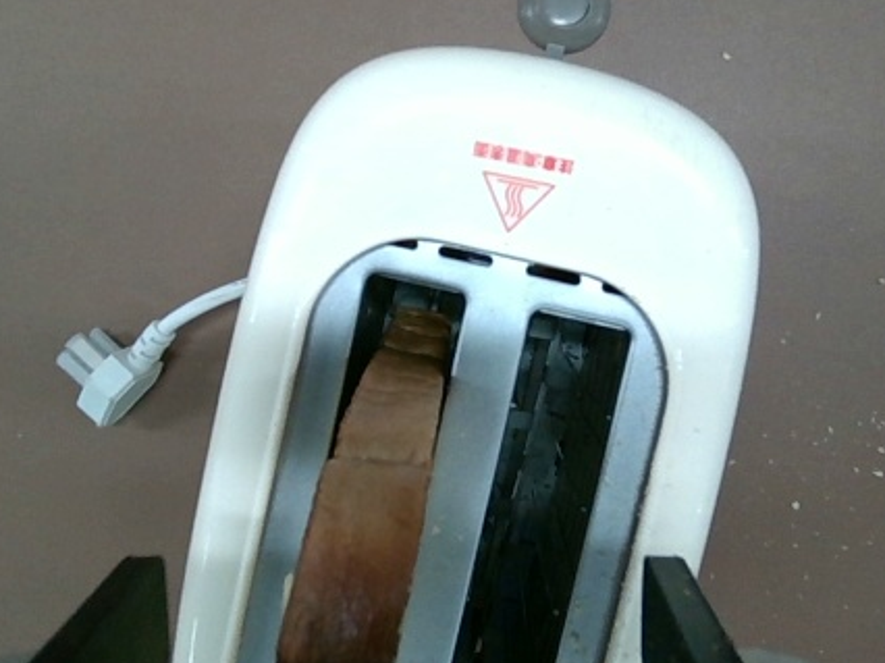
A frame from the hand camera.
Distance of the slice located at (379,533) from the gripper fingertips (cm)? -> approx. 3.7 centimeters
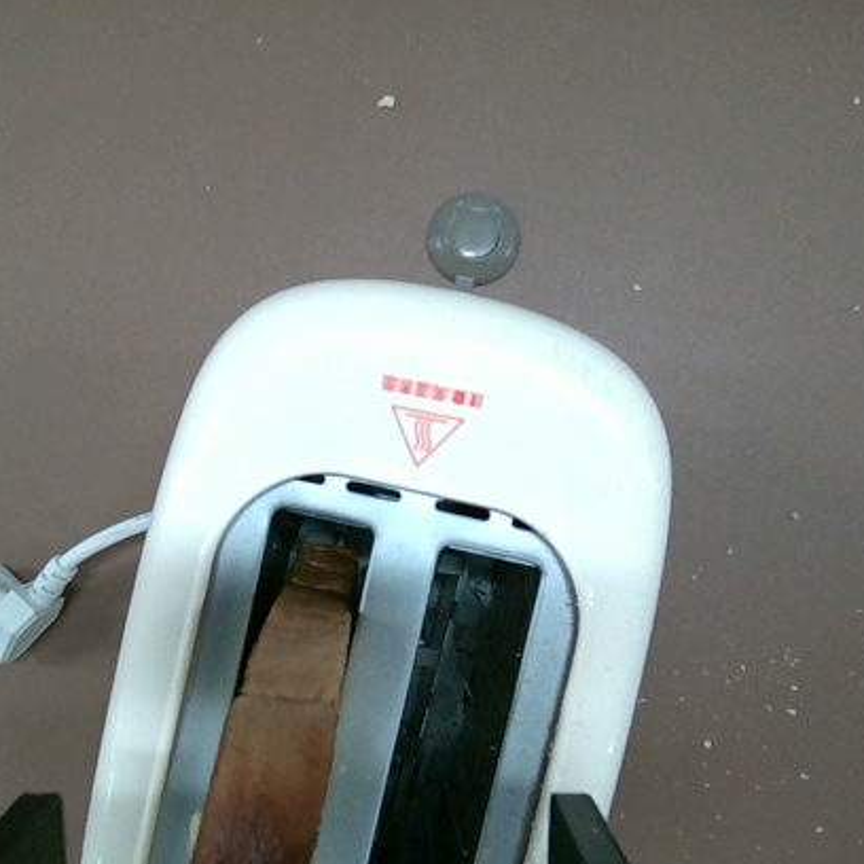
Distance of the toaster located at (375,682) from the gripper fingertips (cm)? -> approx. 4.3 centimeters
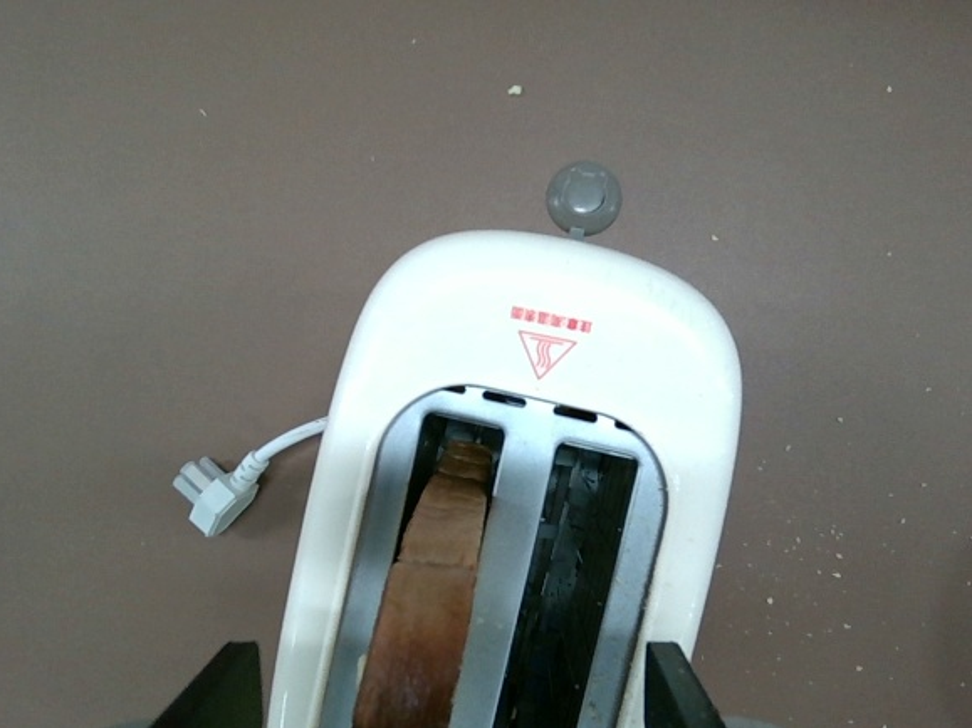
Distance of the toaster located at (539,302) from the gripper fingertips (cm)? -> approx. 10.0 centimeters
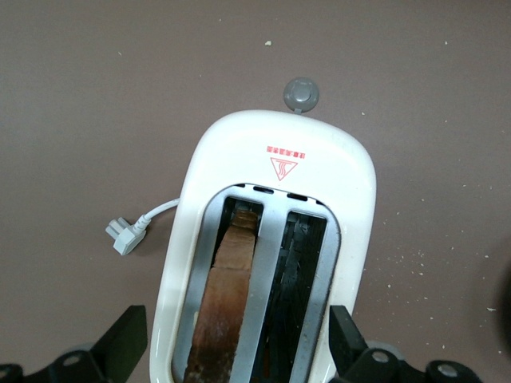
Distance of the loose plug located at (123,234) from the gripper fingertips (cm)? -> approx. 22.2 centimeters
